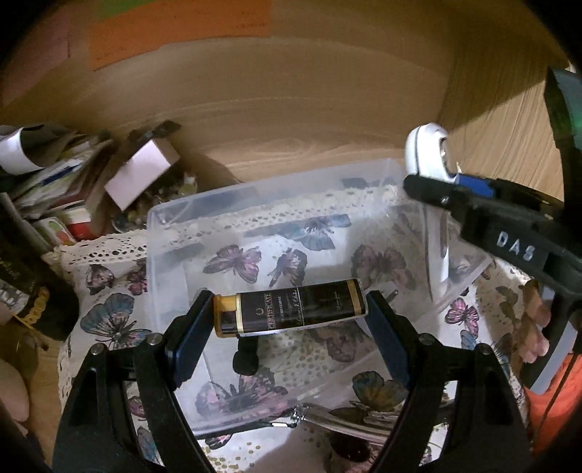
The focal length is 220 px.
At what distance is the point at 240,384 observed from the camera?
0.136 meters

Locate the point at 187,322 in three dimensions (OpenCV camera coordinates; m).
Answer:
(-0.045, 0.038, 0.083)

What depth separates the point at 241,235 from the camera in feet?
0.770

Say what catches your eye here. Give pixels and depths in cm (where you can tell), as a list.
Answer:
- dark bottle (291, 307): 10.5 cm
- clear bin (174, 233)

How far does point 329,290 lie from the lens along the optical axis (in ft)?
0.363

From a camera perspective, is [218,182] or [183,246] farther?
[218,182]

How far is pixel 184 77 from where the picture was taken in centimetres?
17.5

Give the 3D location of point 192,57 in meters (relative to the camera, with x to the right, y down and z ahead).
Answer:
(-0.103, -0.186, 0.161)

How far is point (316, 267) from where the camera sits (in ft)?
0.706

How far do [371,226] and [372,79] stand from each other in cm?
20.5

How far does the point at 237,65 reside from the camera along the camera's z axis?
18.6cm

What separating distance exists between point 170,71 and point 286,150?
0.185 metres

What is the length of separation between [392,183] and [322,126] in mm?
123

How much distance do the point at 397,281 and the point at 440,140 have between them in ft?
0.472

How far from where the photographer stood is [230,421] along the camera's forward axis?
115mm

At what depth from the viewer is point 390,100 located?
0.876ft

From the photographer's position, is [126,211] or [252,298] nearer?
[252,298]

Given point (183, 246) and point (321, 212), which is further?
point (321, 212)
